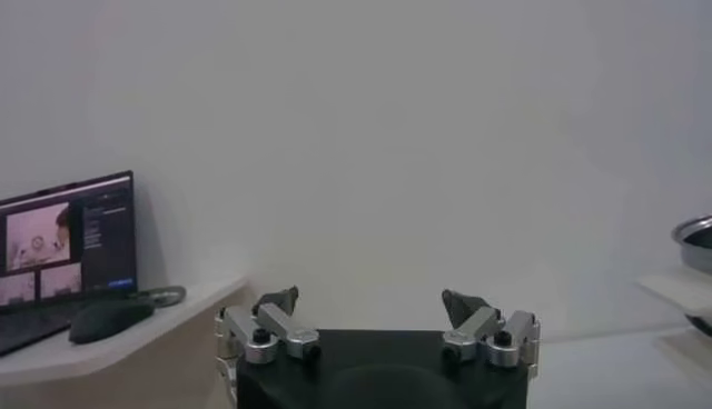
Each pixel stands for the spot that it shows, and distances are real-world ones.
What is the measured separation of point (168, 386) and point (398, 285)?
1.800 ft

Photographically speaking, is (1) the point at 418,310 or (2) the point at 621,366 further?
(1) the point at 418,310

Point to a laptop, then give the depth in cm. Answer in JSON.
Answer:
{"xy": [68, 240], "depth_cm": 77.0}

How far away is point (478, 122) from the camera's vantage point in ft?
2.109

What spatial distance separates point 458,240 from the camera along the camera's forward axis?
2.157 feet

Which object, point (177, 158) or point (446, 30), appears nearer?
point (446, 30)

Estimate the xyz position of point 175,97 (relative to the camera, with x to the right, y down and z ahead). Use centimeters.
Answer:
(-38.5, -23.1, 75.7)

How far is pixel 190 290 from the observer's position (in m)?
0.694

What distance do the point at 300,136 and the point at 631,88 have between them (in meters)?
0.576

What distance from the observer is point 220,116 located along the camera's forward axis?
73.8 centimetres

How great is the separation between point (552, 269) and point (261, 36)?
2.280 ft

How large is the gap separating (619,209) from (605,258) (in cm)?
8.5

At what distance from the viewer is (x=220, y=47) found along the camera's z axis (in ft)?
2.408

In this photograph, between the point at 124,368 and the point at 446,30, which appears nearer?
the point at 446,30

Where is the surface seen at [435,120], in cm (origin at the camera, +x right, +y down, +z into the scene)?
(13.7, -15.7, 65.7)

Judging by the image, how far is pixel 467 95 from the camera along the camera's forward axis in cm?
64.5

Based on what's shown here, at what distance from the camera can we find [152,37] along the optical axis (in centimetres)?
76.3

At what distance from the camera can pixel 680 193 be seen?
23.26 inches
